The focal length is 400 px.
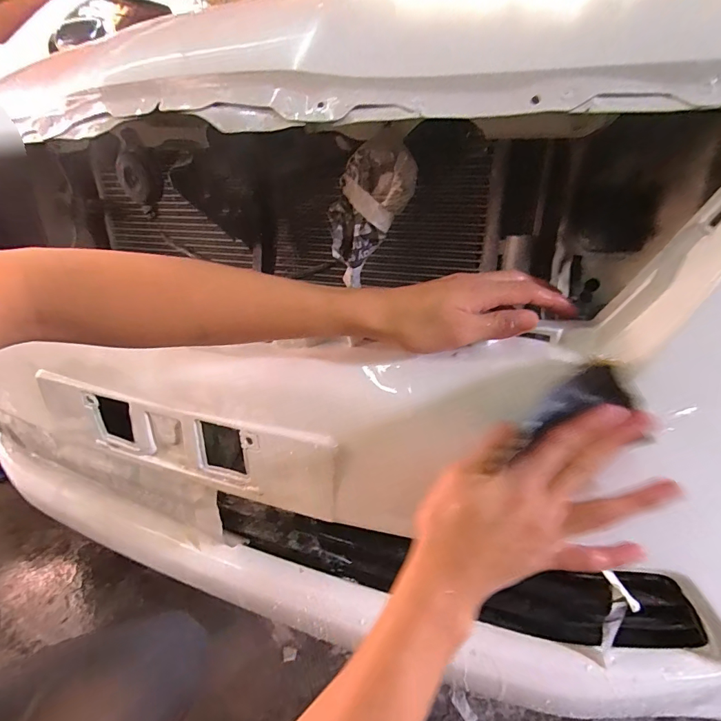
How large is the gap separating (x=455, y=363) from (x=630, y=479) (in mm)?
141

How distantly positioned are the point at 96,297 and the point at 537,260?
433mm

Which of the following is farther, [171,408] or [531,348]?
[171,408]

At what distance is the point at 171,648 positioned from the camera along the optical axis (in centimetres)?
48.2

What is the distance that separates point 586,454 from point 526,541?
7.1cm

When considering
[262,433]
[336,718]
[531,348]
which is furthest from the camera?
[262,433]

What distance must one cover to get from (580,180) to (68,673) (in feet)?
2.47

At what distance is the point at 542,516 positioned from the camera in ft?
0.86

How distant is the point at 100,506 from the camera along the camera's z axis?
602 millimetres

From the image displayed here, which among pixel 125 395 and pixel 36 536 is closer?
pixel 125 395

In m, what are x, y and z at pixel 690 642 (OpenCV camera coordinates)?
(0.317, 0.271, 0.382)

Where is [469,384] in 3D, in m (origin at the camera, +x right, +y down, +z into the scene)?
(0.083, 0.018, 0.305)

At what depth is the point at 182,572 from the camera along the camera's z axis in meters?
0.54

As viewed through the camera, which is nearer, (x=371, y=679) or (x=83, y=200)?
(x=371, y=679)

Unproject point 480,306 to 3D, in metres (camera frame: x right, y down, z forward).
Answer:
(0.092, -0.041, 0.304)

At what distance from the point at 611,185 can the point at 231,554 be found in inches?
23.88

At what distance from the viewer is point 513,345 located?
309mm

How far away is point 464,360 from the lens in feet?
1.02

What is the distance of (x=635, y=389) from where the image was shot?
26.6 centimetres

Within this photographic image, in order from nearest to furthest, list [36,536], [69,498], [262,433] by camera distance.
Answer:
1. [262,433]
2. [69,498]
3. [36,536]

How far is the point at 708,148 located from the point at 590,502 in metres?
0.33

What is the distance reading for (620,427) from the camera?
267mm

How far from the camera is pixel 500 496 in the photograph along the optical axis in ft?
0.85
